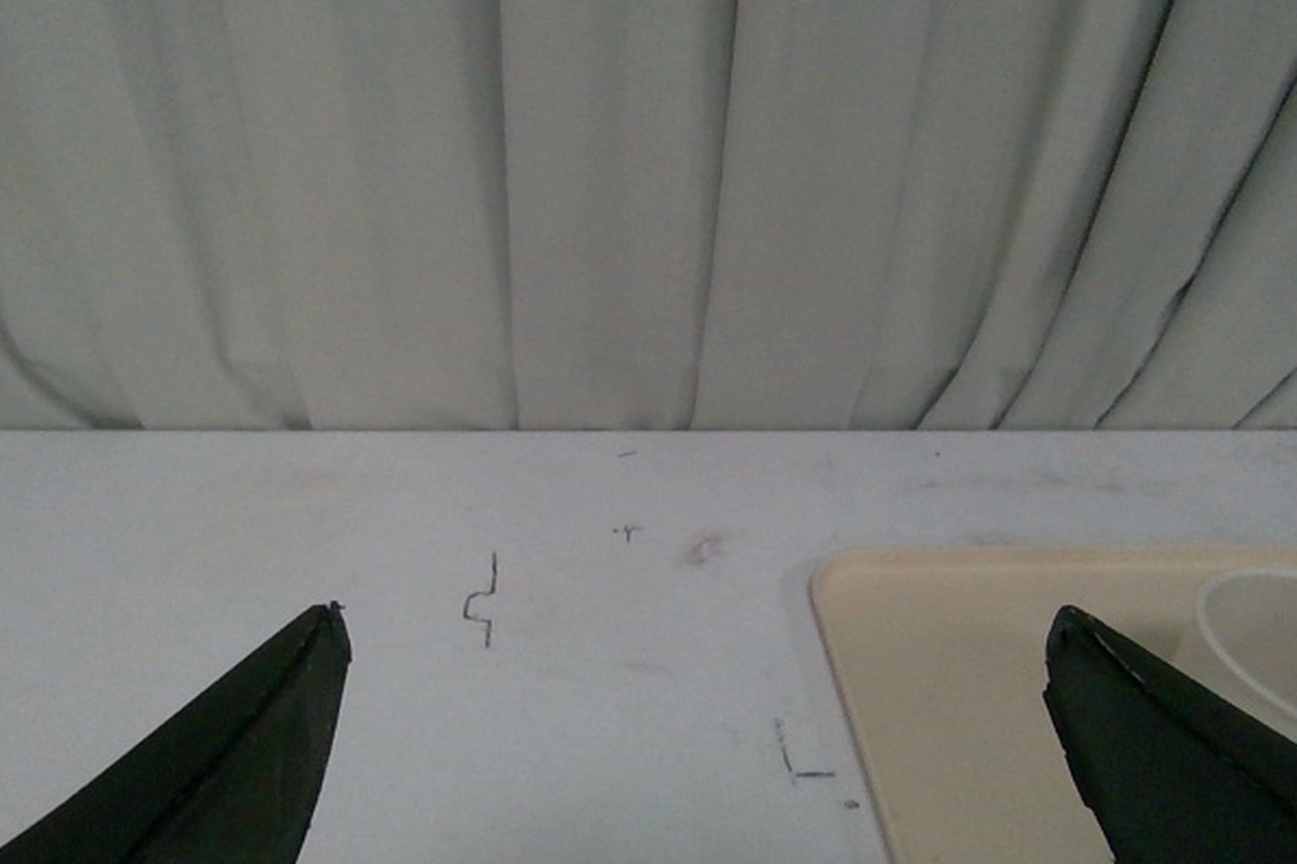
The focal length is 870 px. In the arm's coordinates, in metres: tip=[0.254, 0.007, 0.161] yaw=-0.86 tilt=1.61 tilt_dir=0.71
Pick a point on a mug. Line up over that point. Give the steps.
Mug: pixel (1258, 632)
Going straight down, the gripper lands: below the image
Error right in the image: about 0.278 m
Error up in the image: about 0.202 m
Image right, in the arm's axes = (cos(yaw), sin(yaw)) = (cos(-0.86), sin(-0.86)) = (0.652, -0.758)
Image up, in the arm's axes = (-sin(yaw), cos(yaw)) = (0.758, 0.652)
Move = error right * image right + error up * image up = 0.278 * (0.652, -0.758) + 0.202 * (0.758, 0.652) = (0.334, -0.079) m
New position = tip + move = (0.254, 0.007) + (0.334, -0.079) = (0.588, -0.072) m
Length of the move = sqrt(0.334^2 + (-0.079)^2) = 0.343 m
Lined up before the move (within 0.02 m)? 0.343 >= 0.02, so no
